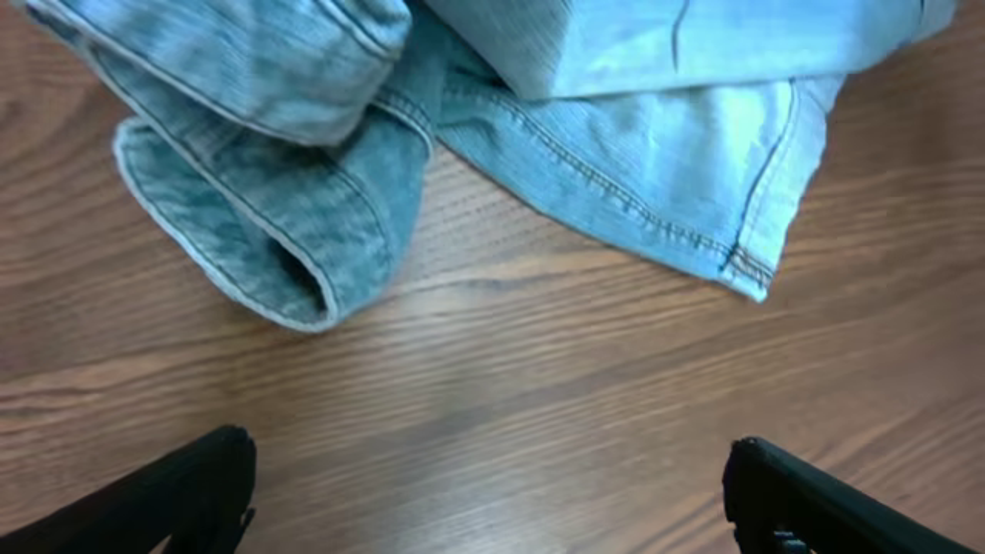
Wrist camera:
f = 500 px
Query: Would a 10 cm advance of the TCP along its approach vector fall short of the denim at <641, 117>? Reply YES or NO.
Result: YES
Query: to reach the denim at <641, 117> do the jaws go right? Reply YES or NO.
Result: YES
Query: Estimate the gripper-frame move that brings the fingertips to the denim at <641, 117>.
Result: right 8.4 cm, up 2.9 cm and forward 22.6 cm
